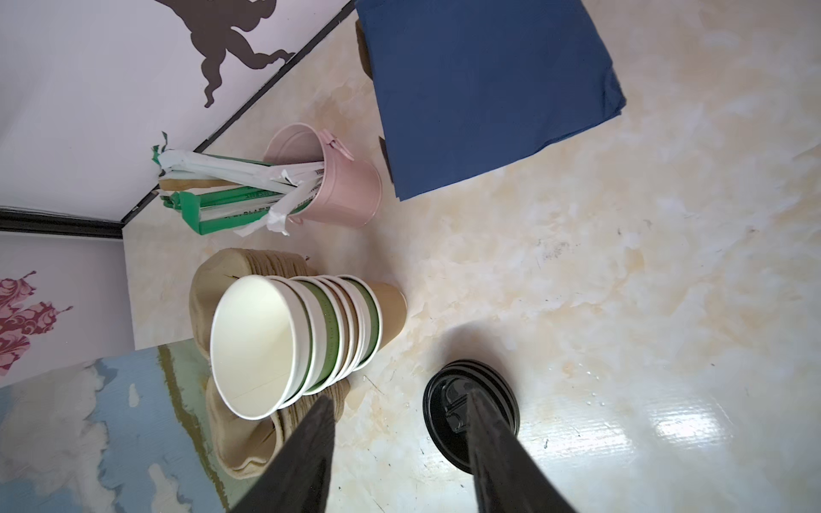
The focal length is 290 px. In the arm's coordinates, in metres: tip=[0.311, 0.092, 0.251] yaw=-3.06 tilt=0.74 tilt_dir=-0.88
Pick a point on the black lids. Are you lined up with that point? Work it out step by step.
Black lids: pixel (444, 422)
Going straight down, the gripper lands at: (506, 324)
Gap right in the image ≈ -0.063 m
Gap up in the image ≈ -0.095 m
Image right, in the arm's axes = (cos(yaw), sin(yaw)) = (cos(-3.06), sin(-3.06)) = (-0.997, -0.082)
Image up, in the arm's axes = (-sin(yaw), cos(yaw)) = (0.082, -0.997)
Move = gap right × image right + gap up × image up = -0.063 × (-0.997, -0.082) + (-0.095) × (0.082, -0.997) = (0.055, 0.100) m
Goal = tip + move = (0.311, 0.092) + (0.055, 0.100) = (0.366, 0.192) m
Distance to move = √(0.055² + 0.100²) = 0.114 m
Lined up (within 0.02 m)? 0.114 ≥ 0.02, so no
